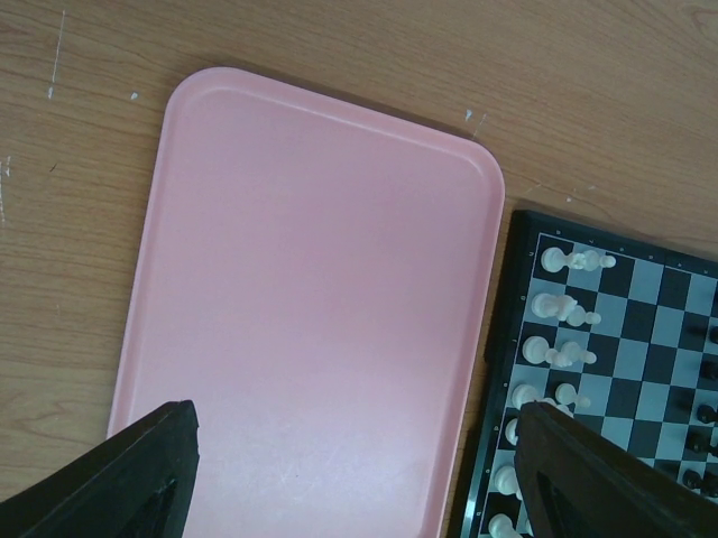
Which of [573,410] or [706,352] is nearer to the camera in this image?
[573,410]

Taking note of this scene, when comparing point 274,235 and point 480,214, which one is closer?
point 274,235

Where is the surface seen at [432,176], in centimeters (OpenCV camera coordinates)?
(5.3, -6.4, 29.7)

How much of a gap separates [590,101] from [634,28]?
0.244ft

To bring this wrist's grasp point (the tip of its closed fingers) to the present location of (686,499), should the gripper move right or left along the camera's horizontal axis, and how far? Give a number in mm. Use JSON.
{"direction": "right", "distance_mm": 42}

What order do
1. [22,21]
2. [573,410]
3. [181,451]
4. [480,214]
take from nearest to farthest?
[181,451] → [22,21] → [480,214] → [573,410]

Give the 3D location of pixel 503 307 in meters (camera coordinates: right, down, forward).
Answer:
(0.107, 0.026, 0.317)

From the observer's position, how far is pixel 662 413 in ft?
1.19

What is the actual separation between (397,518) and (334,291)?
169 mm

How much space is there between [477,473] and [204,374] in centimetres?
20.2

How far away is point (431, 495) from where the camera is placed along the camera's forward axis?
314mm

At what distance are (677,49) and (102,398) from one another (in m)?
0.50

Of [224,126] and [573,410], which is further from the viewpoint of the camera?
[573,410]

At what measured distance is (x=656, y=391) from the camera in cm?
35.9

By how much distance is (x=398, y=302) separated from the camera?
0.30 metres

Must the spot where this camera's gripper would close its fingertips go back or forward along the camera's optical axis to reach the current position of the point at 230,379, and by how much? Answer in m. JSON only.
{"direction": "forward", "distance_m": 0.170}

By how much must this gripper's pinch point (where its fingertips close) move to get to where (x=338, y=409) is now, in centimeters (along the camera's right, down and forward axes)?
(-1.2, 5.7, 19.3)

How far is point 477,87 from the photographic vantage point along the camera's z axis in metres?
0.31

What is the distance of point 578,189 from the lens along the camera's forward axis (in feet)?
1.11

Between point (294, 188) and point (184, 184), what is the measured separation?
0.208 ft

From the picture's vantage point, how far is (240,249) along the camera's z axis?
0.26m

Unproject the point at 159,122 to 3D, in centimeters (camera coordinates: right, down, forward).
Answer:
(-11.0, -8.4, 24.6)

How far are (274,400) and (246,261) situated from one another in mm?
89

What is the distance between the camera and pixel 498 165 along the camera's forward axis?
301 mm

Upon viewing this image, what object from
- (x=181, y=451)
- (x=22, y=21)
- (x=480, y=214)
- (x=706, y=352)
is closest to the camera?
(x=181, y=451)

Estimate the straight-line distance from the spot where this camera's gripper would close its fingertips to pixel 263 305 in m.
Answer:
0.18

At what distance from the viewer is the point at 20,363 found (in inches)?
9.14
